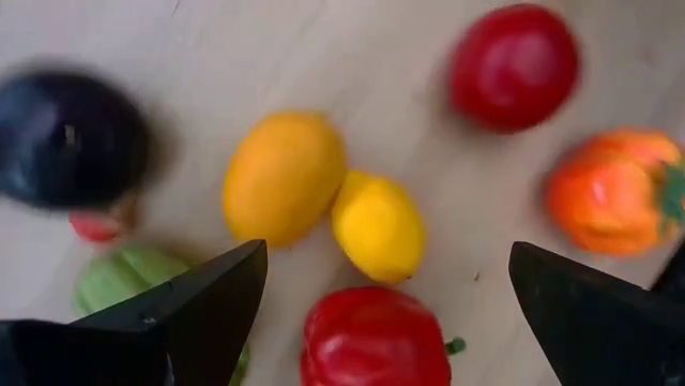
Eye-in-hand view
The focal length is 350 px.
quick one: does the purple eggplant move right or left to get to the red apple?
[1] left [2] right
2
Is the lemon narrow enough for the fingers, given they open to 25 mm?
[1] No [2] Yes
1
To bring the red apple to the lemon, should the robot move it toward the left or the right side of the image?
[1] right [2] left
2
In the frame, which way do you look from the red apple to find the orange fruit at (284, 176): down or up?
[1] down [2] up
1
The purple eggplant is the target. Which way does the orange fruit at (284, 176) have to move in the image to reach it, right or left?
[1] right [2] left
2
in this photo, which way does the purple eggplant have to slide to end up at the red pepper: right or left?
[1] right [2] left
1
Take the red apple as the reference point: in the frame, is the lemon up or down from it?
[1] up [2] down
2
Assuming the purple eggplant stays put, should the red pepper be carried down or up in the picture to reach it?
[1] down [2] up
2
